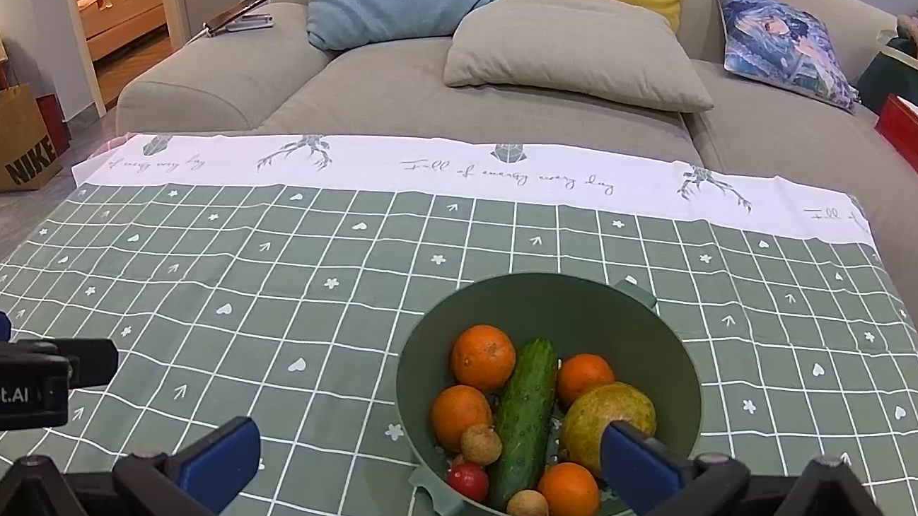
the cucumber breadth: 3.6 cm.
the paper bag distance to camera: 137.3 cm.
